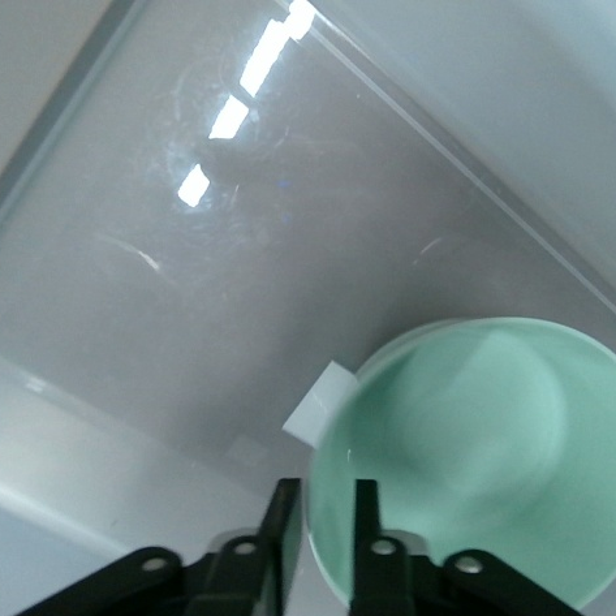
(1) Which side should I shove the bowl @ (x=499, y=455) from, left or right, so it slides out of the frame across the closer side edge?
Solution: Left
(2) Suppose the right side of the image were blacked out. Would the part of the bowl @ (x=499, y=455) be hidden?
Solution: Yes
